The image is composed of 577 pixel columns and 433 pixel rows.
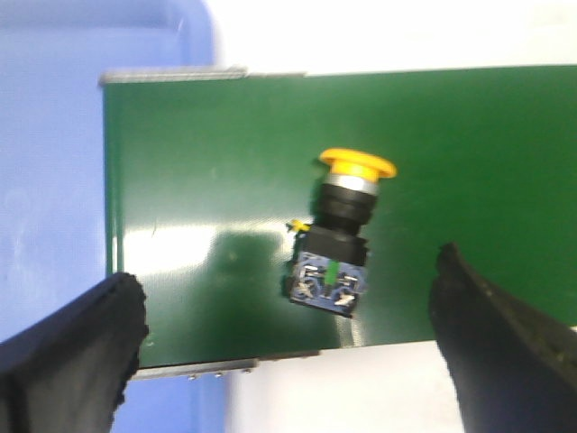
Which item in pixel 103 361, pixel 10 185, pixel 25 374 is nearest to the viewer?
pixel 25 374

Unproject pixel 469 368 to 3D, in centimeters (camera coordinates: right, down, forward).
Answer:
(4.0, 3.8, 10.0)

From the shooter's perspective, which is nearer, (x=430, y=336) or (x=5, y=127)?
(x=430, y=336)

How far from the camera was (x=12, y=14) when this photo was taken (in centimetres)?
28.8

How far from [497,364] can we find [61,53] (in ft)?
1.019

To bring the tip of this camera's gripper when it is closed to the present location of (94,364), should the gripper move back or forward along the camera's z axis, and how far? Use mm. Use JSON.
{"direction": "back", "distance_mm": 27}

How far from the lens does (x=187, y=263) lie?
0.228 metres

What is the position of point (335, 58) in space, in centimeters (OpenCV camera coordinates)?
(3.1, -9.4, 29.9)

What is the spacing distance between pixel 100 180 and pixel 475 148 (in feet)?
0.757

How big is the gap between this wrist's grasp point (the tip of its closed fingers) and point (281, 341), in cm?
11.9

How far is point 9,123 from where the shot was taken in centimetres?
29.3

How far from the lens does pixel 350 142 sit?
0.785ft

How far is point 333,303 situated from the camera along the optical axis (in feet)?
0.707

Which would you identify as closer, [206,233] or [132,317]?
[132,317]

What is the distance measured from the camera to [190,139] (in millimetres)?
233

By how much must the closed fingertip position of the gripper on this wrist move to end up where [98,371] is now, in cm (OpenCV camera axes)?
(-3.9, 0.2, -2.5)

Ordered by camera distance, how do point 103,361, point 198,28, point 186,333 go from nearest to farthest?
point 103,361, point 186,333, point 198,28

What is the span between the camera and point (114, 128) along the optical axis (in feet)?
0.757

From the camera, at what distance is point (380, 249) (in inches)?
9.28

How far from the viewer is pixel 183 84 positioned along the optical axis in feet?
0.768

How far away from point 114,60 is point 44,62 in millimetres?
46

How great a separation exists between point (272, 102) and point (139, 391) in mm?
204

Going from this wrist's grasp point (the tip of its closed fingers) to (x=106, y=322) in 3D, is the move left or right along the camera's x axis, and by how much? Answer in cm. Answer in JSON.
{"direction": "left", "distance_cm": 3.8}

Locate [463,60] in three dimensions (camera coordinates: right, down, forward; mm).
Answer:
(117, -92, 299)

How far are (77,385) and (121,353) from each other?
0.059 ft

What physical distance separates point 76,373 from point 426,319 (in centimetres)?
19.2
